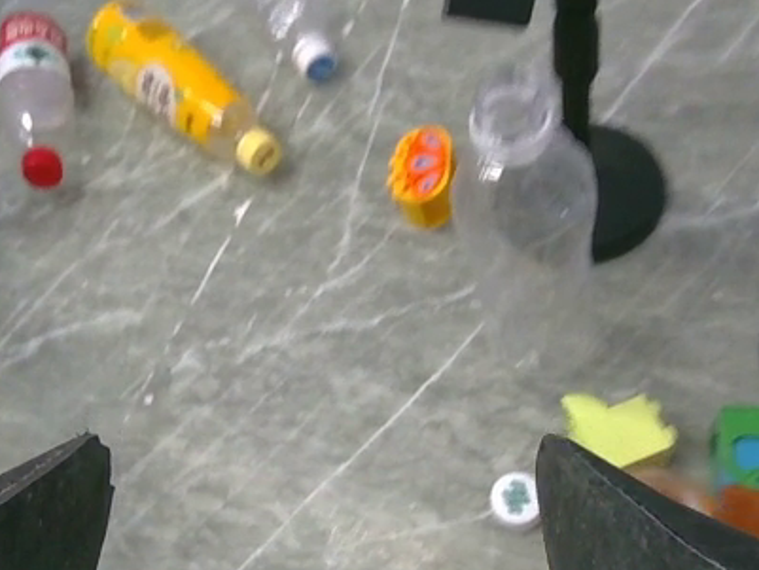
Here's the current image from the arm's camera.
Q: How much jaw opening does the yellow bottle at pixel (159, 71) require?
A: 5.4 centimeters.
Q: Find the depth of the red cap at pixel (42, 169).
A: 59.7 centimeters.
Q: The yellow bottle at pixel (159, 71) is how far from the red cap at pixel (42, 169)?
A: 12.5 centimeters.
